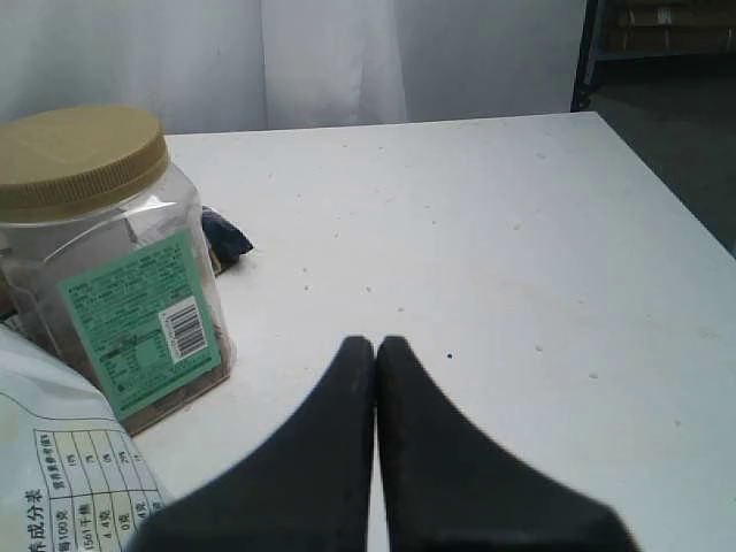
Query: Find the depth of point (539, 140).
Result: about 62.9 cm
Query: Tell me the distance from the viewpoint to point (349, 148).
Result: about 63.0 cm
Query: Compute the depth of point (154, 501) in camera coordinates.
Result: about 23.7 cm
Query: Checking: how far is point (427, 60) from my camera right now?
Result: about 73.5 cm
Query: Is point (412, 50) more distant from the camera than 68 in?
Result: no
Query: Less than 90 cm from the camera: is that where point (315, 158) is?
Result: yes
